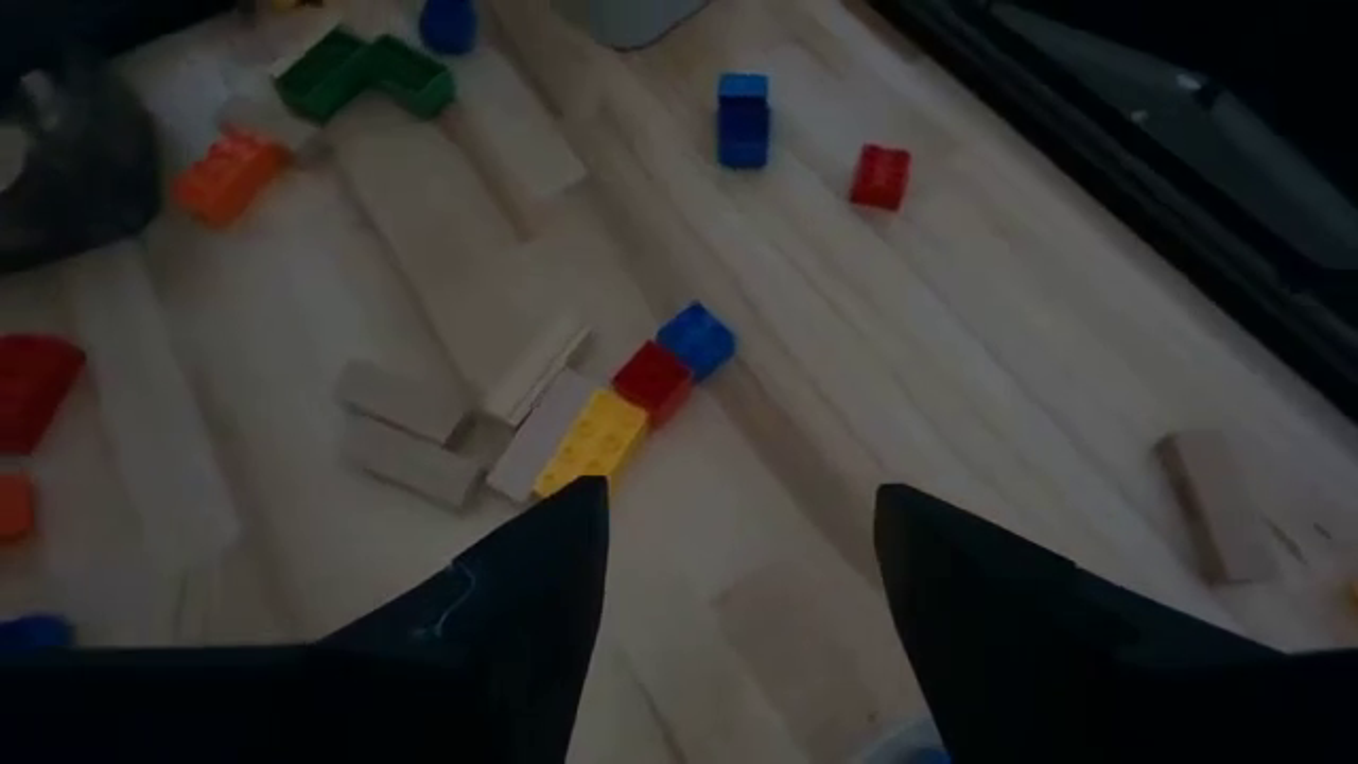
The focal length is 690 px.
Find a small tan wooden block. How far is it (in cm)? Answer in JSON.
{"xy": [1195, 457], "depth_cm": 34.8}
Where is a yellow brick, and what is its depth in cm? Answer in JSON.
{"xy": [605, 433], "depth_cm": 35.7}
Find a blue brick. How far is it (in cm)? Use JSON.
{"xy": [694, 336], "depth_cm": 37.8}
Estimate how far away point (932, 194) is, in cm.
43.8
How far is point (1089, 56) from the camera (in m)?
1.635
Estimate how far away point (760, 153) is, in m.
0.438
